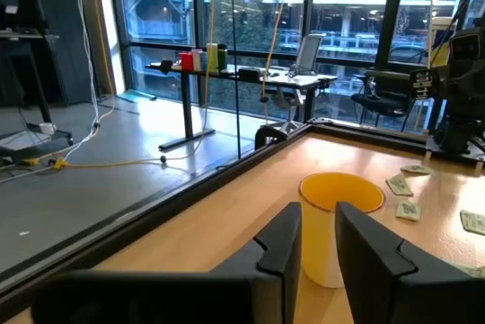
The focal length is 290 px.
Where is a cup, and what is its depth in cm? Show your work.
Pixel: (328, 188)
Opposite edges: (304, 269), (351, 174)
Apparent size = √((351 - 304)² + (269 - 174)²) = 106 px
True size ≈ 11.4 cm
Distance = focal length × true size / apparent size = 290 × 11.4 / 106 = 31.2 cm
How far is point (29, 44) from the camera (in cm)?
281.6
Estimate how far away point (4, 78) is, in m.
2.896
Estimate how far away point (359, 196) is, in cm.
31.3
